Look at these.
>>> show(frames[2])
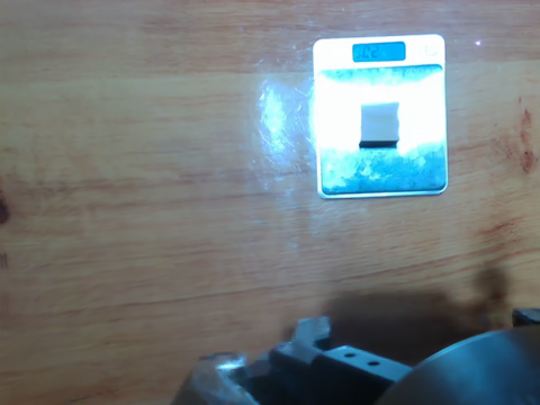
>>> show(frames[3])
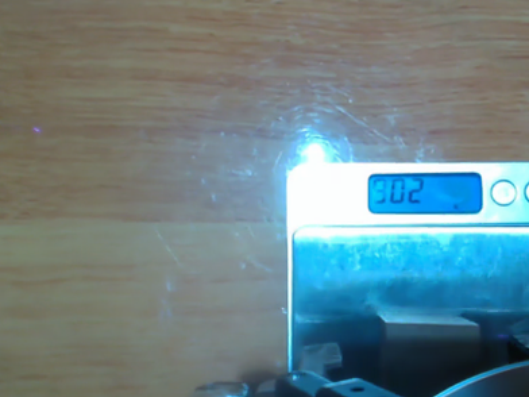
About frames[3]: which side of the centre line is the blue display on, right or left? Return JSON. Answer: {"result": "right"}
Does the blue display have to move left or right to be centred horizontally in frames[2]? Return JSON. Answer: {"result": "left"}
